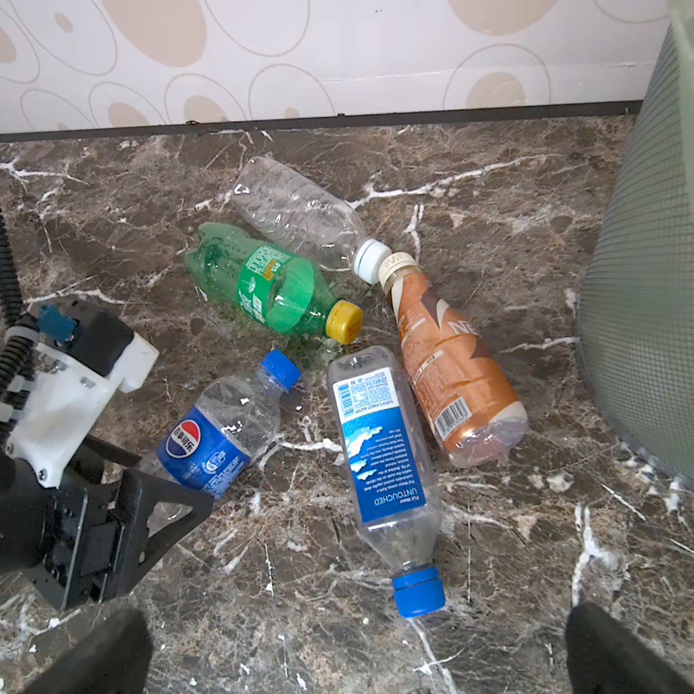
Prompt: If the green bottle at column 243, row 269 tows the blue-capped bottle at column 394, row 487 behind it, which way is the pair heading in the image, left or right?
A: left B: right
Response: A: left

Prompt: If a sheet were pulled sideways across the picture so it covered the blue cap at column 419, row 589 before the green bottle at column 243, row 269, which side would it come from, right or left?
A: right B: left
Response: A: right

